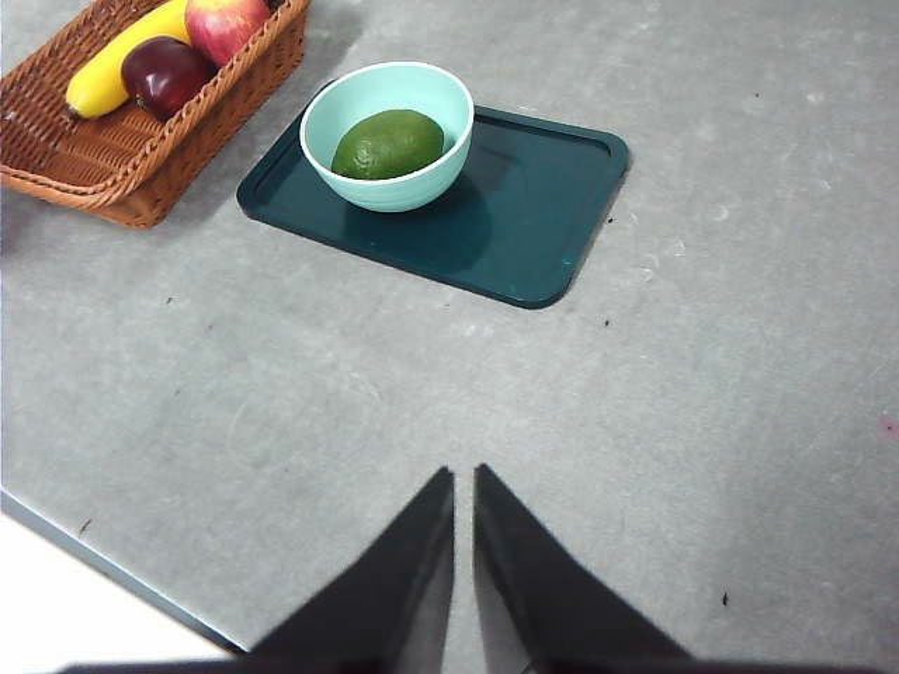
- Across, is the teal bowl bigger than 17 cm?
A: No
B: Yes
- A
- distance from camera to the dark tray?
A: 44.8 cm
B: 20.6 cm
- A
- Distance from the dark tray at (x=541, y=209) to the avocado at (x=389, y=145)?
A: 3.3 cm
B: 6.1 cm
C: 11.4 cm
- C
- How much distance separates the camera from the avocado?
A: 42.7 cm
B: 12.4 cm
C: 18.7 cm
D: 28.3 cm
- A
